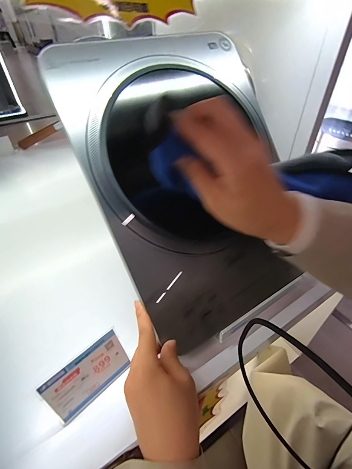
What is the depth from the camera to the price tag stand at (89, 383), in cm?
29.5
